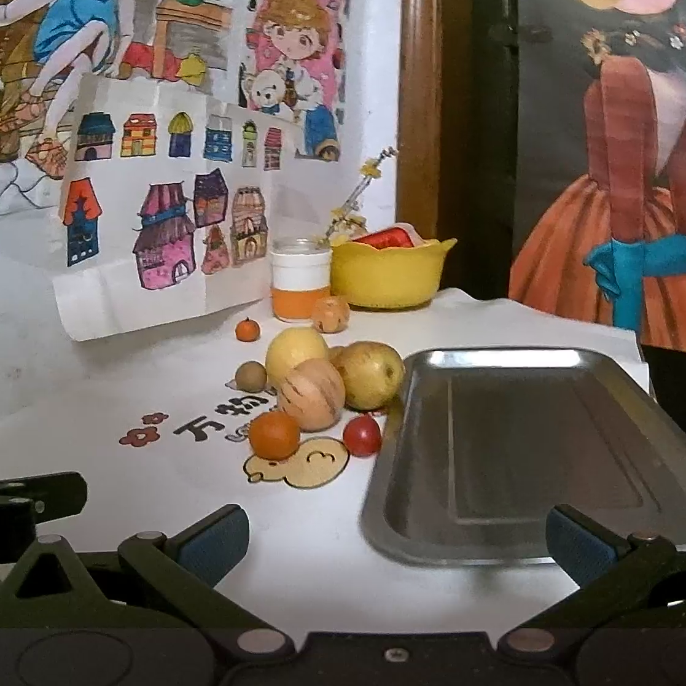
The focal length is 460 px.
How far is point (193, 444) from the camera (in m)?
0.29
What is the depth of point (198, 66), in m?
0.38
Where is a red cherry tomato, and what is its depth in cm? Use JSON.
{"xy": [362, 433], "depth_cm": 28.4}
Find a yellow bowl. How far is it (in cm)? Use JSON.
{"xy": [393, 278], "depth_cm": 61.5}
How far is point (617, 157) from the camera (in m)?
0.77
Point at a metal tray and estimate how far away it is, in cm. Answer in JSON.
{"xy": [492, 436], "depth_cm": 31.3}
